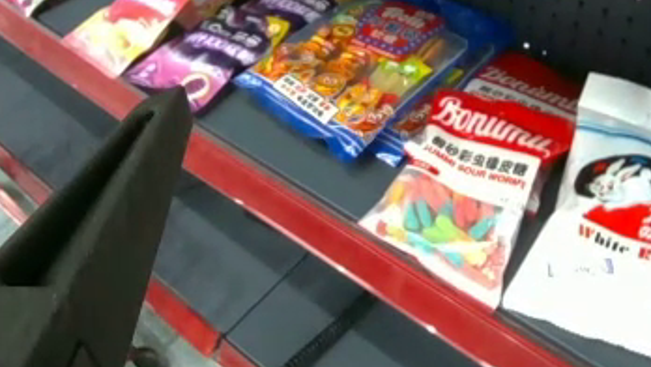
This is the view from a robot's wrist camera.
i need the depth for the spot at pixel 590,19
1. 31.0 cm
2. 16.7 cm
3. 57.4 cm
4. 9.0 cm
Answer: 3.
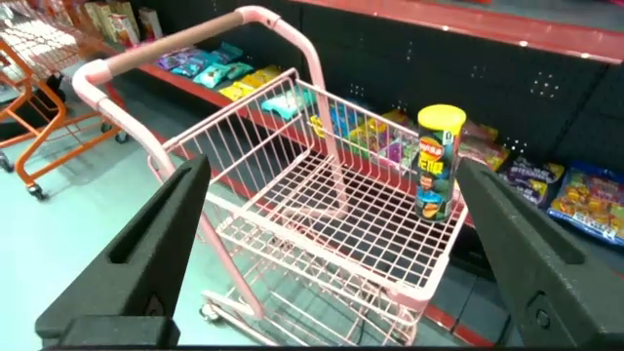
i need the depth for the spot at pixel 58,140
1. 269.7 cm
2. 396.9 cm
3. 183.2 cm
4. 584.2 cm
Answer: 3.
